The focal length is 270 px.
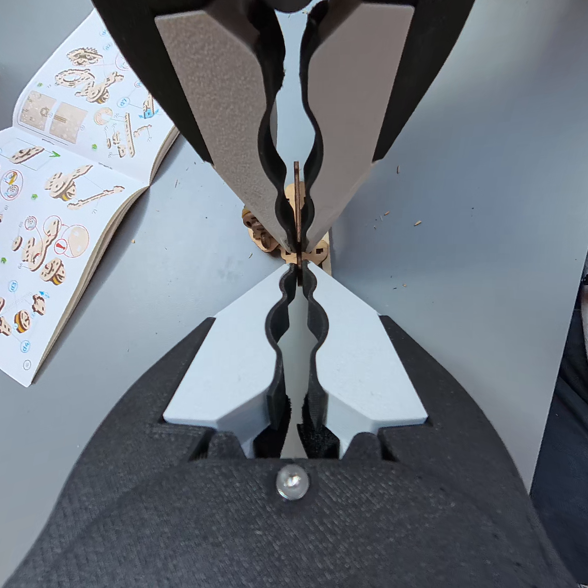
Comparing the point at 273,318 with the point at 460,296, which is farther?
the point at 460,296

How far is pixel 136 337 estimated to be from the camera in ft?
0.576

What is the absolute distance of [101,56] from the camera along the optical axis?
0.730 feet

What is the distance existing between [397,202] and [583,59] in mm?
145

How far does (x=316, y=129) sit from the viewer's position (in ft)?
0.301

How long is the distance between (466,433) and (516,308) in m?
0.117

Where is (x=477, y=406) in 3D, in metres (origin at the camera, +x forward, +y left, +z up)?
(0.066, -0.045, -0.027)

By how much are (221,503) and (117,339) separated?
0.533ft

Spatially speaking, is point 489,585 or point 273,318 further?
point 273,318

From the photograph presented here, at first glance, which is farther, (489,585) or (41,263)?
(41,263)

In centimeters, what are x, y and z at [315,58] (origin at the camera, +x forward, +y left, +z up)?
(7.2, -0.6, 6.3)

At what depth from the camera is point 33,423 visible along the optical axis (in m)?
0.176

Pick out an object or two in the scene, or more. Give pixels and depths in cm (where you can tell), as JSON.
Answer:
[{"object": "open instruction booklet", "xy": [62, 193], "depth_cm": 19.2}, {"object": "grey table", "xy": [452, 246], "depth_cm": 15.4}, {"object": "wooden model assembly", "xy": [257, 229]}]

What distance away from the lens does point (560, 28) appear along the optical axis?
167 mm

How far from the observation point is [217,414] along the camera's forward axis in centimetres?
6.6

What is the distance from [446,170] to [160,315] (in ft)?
0.649

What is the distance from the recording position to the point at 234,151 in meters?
0.096

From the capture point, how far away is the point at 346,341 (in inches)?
3.35
